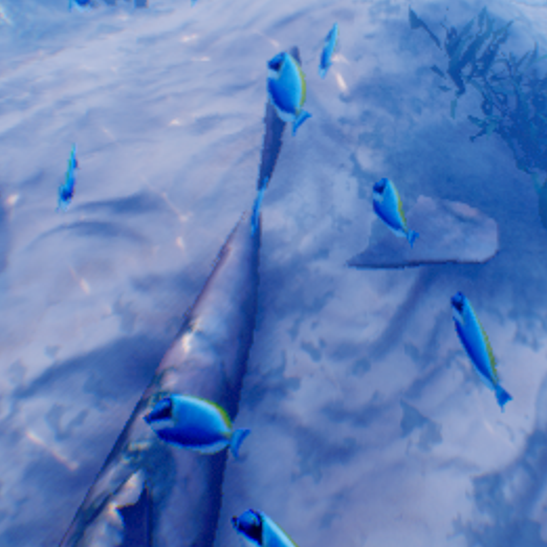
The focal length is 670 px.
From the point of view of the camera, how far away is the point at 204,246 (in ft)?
23.8

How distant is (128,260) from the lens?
7.17m

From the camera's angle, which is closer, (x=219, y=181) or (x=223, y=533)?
(x=223, y=533)

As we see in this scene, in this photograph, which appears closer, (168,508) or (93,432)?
(168,508)

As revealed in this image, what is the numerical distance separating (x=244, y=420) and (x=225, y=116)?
11.8ft

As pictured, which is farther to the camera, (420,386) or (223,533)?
(420,386)

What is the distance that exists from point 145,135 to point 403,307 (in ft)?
11.9

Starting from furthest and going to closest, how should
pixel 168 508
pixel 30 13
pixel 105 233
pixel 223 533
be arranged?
1. pixel 30 13
2. pixel 105 233
3. pixel 223 533
4. pixel 168 508

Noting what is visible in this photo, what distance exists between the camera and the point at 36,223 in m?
7.49

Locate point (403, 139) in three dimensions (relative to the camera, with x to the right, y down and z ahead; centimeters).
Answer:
(164, -169, 816)

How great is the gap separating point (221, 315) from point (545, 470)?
3.40 m

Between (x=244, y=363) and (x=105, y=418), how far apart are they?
1.22m

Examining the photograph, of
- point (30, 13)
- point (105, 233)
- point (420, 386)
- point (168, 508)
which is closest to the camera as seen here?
point (168, 508)

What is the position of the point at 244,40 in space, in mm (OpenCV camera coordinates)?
(-406, -3303, 9259)

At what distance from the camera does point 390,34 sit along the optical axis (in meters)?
8.94

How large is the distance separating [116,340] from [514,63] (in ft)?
20.7

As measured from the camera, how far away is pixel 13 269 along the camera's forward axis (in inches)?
284

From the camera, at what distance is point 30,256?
7282 mm

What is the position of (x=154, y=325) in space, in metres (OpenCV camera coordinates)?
(-1.05, 0.41, 6.91)

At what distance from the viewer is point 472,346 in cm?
410

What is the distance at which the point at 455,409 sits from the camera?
263 inches

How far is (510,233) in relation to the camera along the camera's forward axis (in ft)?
25.6

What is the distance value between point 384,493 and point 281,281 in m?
2.17
